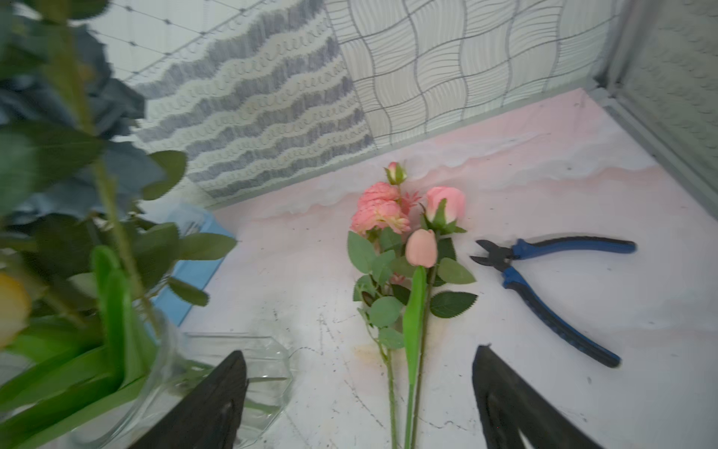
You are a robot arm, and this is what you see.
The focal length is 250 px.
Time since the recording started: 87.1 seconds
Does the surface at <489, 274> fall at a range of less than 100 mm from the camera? No.
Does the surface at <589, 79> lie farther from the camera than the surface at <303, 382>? Yes.
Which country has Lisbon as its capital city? Portugal
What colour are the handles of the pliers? The handles are blue with black.
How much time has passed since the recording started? 87.1 seconds have passed since the recording started.
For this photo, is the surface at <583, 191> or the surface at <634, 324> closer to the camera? The surface at <634, 324>.
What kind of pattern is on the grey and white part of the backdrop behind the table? Wavy stripes
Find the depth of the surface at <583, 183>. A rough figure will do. 319 mm.
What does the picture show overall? Some pink flowers with green stems and a pair of cutting pliers lie on a pale surface, with a clear vase of flowers and leaves at the left and dark gripper fingers at the bottom edge.
